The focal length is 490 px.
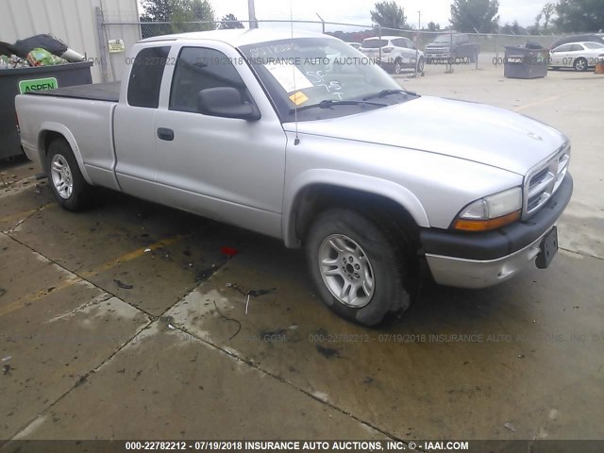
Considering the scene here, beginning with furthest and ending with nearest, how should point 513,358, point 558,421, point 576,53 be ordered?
point 576,53 → point 513,358 → point 558,421

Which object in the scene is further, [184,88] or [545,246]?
[184,88]

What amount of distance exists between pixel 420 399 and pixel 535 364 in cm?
75

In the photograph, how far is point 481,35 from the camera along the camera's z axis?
77.8ft

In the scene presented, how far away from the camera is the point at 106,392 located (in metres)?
2.71

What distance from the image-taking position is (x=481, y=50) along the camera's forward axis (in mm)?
28531

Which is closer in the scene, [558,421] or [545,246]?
[558,421]

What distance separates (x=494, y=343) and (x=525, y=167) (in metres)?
1.09

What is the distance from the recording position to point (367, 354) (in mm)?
2930

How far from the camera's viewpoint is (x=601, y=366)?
2.77m

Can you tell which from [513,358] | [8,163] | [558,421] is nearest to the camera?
[558,421]

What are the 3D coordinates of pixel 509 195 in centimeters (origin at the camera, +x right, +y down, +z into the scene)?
(107, -16, 254)

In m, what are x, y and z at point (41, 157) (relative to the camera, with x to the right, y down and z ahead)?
(-2.82, -0.75, 5.34)

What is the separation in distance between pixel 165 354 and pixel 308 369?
882 millimetres

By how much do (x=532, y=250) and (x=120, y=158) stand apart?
3.40 meters

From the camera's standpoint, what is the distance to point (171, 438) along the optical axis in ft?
7.91

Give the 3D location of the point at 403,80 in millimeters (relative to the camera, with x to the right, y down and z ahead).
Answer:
(3916, -5628, 19000)

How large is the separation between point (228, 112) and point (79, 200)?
274cm

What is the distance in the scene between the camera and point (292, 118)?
10.4 feet

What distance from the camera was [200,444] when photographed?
237cm

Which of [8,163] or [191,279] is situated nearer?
[191,279]

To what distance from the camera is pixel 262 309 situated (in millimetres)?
3424

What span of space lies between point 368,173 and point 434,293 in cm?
126
